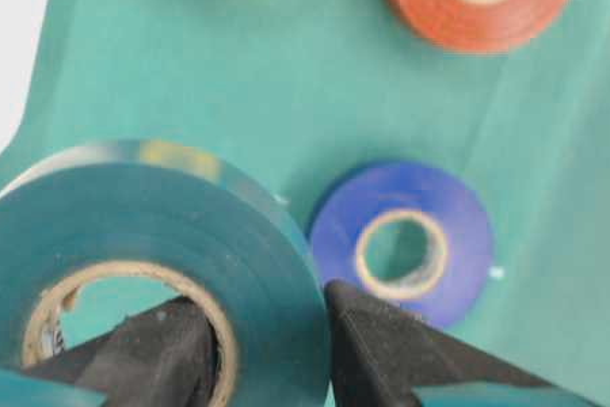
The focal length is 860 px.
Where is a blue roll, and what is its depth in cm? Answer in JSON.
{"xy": [388, 191], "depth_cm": 34.4}
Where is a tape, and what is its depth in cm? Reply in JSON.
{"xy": [461, 19], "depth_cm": 33.0}
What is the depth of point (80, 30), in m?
0.335
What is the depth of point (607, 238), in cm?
37.6
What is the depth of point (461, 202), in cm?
34.7
